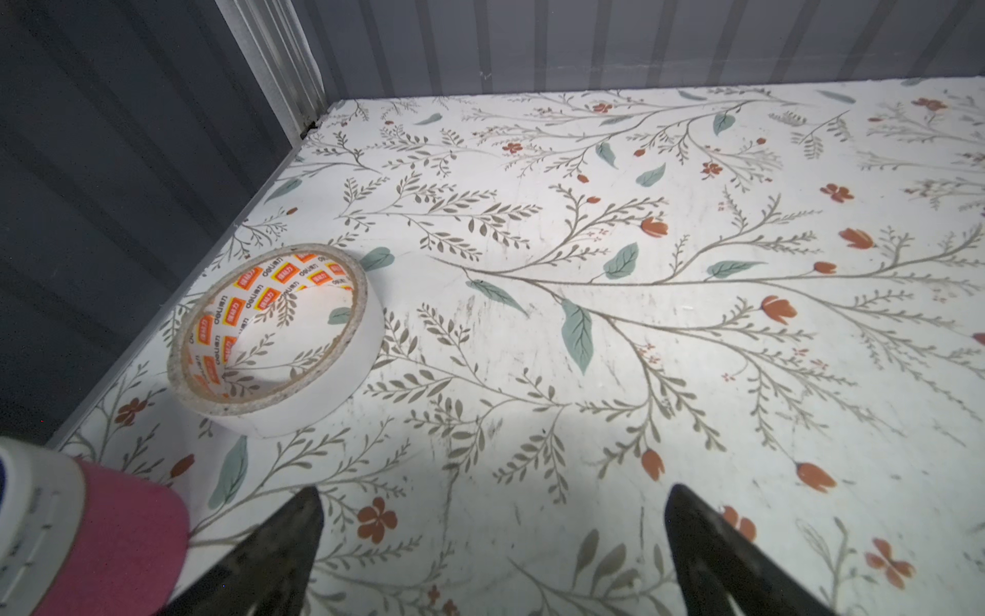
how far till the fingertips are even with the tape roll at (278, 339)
approximately 9.8 cm
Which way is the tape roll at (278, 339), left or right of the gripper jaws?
left
